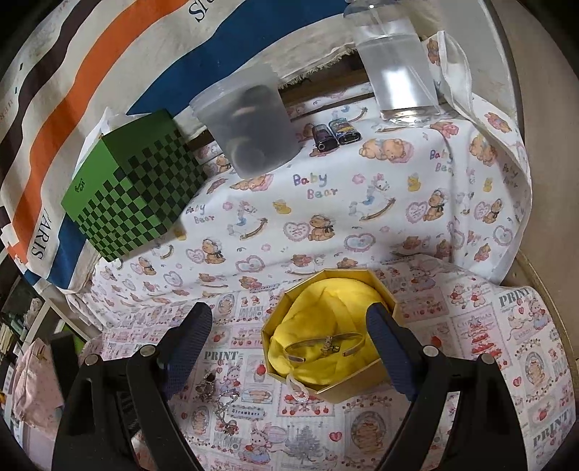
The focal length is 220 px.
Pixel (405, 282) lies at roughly 21.9cm from the camera.
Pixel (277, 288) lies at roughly 28.5cm from the camera.
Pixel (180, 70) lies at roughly 19.6cm from the camera.
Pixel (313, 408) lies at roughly 15.6cm from the camera.
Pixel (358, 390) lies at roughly 14.3cm from the camera.
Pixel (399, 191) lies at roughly 18.9cm from the camera.
